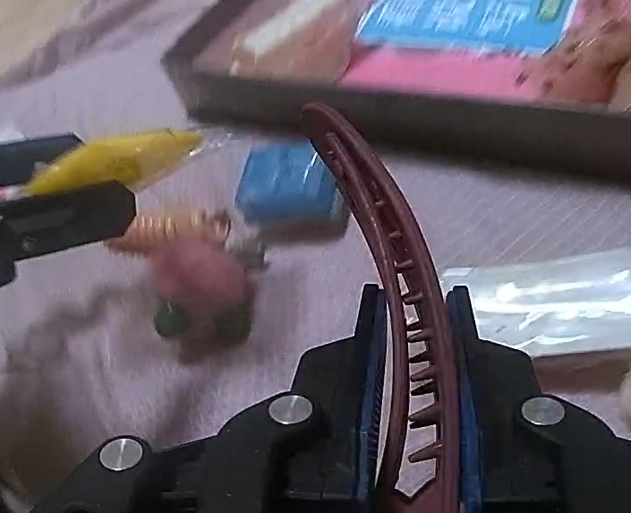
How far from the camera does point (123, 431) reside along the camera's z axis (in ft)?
0.67

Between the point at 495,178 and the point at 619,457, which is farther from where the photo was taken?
the point at 495,178

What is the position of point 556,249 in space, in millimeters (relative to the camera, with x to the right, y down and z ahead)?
(85, -1, 182)

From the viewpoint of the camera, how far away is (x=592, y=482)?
2.34 inches

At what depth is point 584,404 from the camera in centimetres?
15.1

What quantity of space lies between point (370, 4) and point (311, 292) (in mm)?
205

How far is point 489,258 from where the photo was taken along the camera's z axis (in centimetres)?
19.1

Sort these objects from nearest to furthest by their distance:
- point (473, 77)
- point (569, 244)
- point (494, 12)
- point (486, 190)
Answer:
point (569, 244) → point (486, 190) → point (473, 77) → point (494, 12)

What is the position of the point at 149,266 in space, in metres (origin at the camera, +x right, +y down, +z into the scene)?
(-0.080, 0.007, 0.258)

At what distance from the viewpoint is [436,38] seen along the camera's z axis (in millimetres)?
275

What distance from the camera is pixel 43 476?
209 millimetres

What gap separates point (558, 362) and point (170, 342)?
0.15m

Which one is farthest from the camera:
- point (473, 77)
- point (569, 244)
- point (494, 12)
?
point (494, 12)

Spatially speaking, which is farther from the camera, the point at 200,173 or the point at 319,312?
the point at 200,173

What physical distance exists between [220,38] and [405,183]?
177mm

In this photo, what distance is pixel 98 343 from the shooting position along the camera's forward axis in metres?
0.24

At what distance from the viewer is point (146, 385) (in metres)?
0.21

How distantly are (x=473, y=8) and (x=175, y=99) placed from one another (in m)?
0.19

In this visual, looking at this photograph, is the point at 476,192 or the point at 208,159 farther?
the point at 208,159

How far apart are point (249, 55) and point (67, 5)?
1.661 feet

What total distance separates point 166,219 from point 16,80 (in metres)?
0.34

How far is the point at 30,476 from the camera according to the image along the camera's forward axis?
0.21 m

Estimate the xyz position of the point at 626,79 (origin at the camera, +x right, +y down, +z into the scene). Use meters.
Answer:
(0.122, -0.068, 0.183)
